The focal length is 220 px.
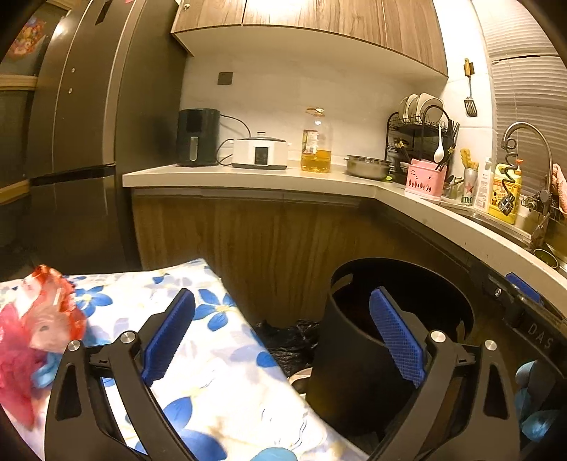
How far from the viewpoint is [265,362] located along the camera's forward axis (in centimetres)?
23.9

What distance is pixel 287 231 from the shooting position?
2.653ft

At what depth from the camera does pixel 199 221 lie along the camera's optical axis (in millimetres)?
774

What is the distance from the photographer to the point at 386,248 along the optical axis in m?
0.703

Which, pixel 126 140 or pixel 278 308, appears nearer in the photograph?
pixel 126 140

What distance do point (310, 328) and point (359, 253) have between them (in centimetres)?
35.8

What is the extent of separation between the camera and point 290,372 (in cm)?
67.0

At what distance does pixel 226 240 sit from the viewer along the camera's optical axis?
806 millimetres

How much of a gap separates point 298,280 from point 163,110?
1082 millimetres

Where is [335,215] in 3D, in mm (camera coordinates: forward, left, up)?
(798, -198, 63)

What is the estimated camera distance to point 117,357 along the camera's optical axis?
51 mm

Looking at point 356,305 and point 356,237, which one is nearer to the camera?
point 356,305

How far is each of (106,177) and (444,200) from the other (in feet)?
4.305

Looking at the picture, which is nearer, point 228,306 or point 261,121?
point 228,306

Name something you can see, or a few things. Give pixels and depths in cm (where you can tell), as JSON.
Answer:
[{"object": "red plastic bag", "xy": [34, 326]}, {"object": "black bin", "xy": [358, 351], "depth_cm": 19.5}]

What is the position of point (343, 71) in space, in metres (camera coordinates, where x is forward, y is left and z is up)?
(1.060, -0.383, 1.000)

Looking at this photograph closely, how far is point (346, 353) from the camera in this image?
212mm

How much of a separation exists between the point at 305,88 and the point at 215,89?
21.20 inches
